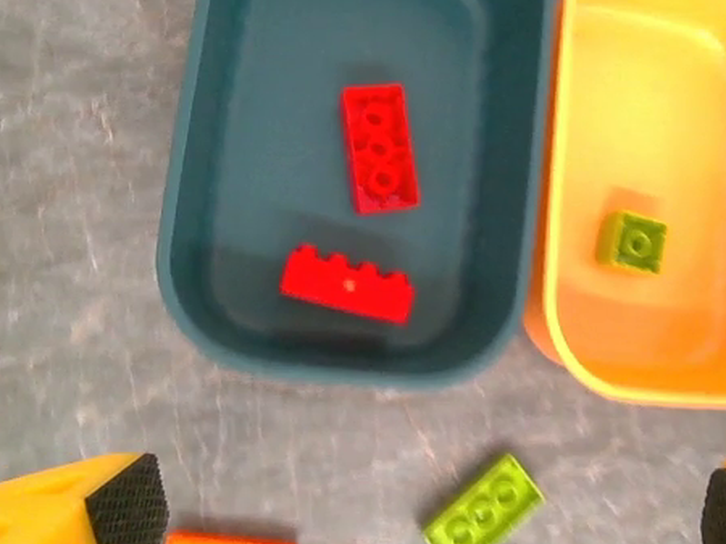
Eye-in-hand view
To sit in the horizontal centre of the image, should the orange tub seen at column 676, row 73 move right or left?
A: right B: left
B

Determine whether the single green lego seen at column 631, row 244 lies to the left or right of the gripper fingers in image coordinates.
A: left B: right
B

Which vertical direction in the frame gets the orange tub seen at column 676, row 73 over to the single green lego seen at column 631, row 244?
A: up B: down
B

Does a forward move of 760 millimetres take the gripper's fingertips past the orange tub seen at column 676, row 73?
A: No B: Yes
B

